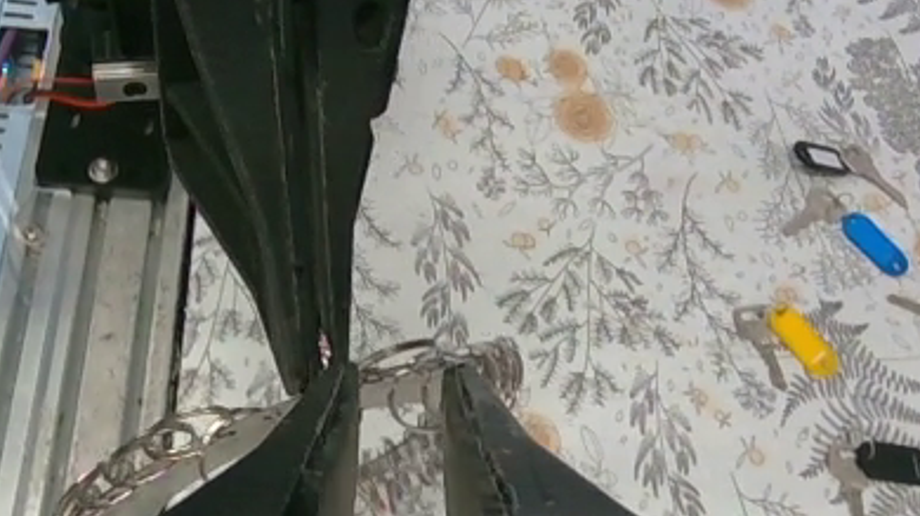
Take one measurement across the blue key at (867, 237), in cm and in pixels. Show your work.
True span ≈ 4.8 cm
Edge pixels: (845, 215), (902, 272)
Span in pixels = √((902 - 845)² + (272 - 215)²) = 81 px
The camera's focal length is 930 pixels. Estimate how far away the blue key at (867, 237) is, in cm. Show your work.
Distance = focal length · true span / span in pixels = 930 · 4.8 / 81 = 55.1 cm
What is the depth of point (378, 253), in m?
0.511
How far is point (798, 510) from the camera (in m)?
0.479
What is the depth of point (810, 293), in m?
0.548
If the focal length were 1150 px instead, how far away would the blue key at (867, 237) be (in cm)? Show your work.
Distance = focal length · true span / span in pixels = 1150 · 4.8 / 81 = 68.1 cm
